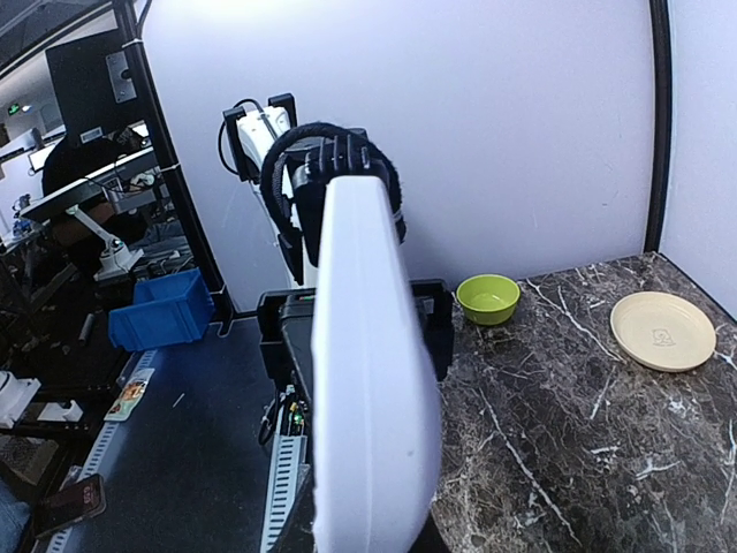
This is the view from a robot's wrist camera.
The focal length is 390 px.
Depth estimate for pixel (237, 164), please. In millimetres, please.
488 millimetres.
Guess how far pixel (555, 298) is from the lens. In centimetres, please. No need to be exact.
I'd say 69 centimetres.
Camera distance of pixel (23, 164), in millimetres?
About 2863 millimetres.
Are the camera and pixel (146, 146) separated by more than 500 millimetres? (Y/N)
Y
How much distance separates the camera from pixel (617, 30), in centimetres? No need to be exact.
56 centimetres.
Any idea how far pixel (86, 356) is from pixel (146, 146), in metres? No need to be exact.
Close to 0.53 metres.
